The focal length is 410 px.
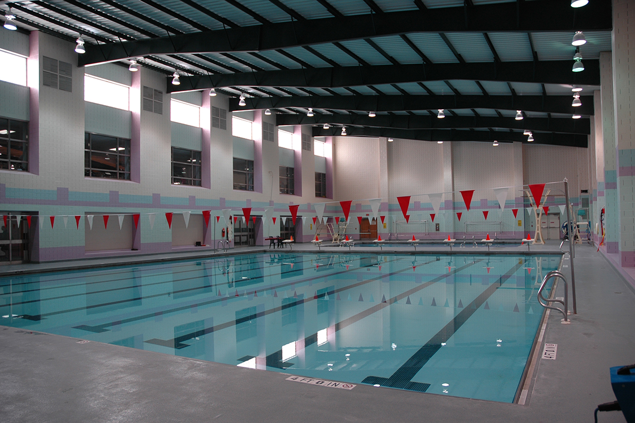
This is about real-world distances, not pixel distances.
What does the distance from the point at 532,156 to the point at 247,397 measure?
25.4 meters

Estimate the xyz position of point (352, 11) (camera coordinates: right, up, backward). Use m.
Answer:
(0.82, 4.74, -9.68)

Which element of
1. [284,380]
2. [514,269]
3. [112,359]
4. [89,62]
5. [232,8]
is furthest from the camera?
[89,62]

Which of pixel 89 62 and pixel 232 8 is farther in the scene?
pixel 89 62

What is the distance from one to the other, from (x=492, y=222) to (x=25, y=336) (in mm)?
24291

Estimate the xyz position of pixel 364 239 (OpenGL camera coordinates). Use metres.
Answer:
(3.26, -1.95, -28.09)

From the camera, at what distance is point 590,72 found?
1097cm

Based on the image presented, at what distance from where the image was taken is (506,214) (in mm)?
24250

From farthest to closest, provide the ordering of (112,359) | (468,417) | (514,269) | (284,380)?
(514,269) → (112,359) → (284,380) → (468,417)

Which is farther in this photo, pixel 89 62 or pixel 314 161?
pixel 314 161

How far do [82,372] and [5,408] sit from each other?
720 millimetres

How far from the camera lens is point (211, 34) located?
460 inches

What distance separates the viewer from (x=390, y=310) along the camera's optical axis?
6.87 metres

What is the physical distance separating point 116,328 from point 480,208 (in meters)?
23.0

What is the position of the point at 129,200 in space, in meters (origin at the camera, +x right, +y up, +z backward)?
(-7.55, 0.44, -16.42)

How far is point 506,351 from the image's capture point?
178 inches

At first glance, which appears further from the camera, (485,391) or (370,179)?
(370,179)

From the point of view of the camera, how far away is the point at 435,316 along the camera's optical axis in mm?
6398

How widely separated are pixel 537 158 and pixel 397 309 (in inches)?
830

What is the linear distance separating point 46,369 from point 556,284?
8317 millimetres

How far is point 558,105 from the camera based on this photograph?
1420cm

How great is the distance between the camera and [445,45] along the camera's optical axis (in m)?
10.9

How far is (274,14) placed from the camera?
10289mm
